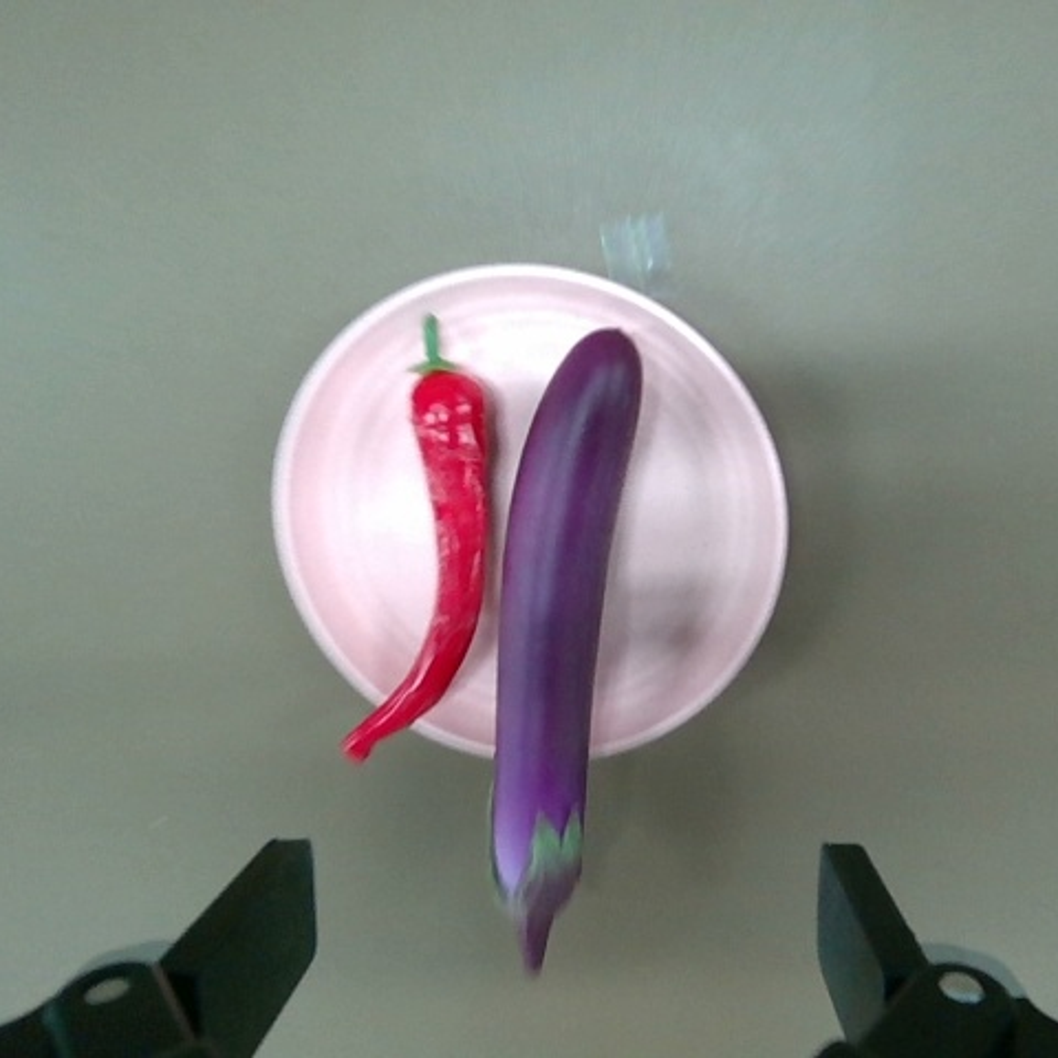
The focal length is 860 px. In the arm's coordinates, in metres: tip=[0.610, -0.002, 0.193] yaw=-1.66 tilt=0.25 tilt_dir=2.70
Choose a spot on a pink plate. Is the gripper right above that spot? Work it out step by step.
Pink plate: at (684, 508)
Spot straight below the gripper: (637, 545)
Gap right in the image ≈ 0.019 m
Gap up in the image ≈ 0.016 m
Image right, in the arm's axes = (cos(yaw), sin(yaw)) = (cos(-1.66), sin(-1.66)) = (-0.089, -0.996)
Image up, in the arm's axes = (-sin(yaw), cos(yaw)) = (0.996, -0.089)
Move = gap right * image right + gap up * image up = 0.019 * (-0.089, -0.996) + 0.016 * (0.996, -0.089) = (0.014, -0.020) m
Goal = tip + move = (0.610, -0.002) + (0.014, -0.020) = (0.624, -0.022) m
Length of the move = sqrt(0.014^2 + (-0.020)^2) = 0.024 m
Lined up (within 0.02 m)? 0.024 >= 0.02, so no
